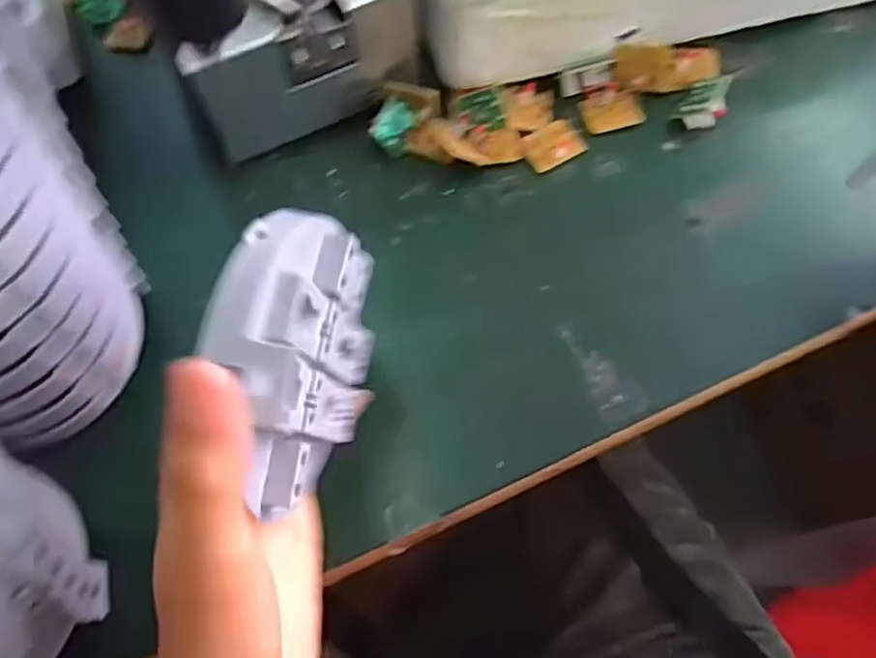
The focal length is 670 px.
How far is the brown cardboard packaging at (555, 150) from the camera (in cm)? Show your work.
Edge pixels: (525, 159), (579, 131)
Real size ≈ 3.4 cm
Size in the image = √((579 − 525)² + (159 − 131)²) = 61 px
Distance from the camera = focal length × real size ÷ size in the image = 670 × 3.4 ÷ 61 = 37.3 cm
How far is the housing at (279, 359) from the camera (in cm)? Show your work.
Edge pixels: (316, 212), (256, 516)
Real size ≈ 10.4 cm
Size in the image = √((316 − 256)² + (516 − 212)²) = 310 px
Distance from the camera = focal length × real size ÷ size in the image = 670 × 10.4 ÷ 310 = 22.5 cm
